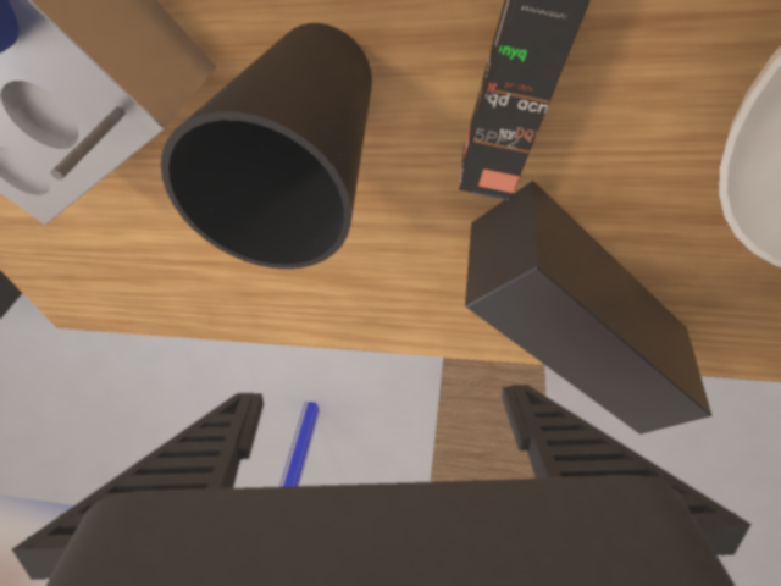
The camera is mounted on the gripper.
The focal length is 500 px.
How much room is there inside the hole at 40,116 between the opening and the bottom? About 0.8cm.
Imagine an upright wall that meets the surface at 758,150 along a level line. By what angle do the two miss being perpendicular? About 40°.
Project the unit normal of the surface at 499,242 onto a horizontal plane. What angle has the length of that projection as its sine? About 90°.
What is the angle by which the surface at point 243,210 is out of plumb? About 6°.
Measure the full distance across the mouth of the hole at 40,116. About 3.5cm.
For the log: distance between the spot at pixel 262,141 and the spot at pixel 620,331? About 21.8cm.
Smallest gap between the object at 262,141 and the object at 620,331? About 9.1cm.
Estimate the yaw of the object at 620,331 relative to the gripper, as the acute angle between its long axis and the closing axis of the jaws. About 41°.
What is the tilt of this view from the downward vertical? About 49°.
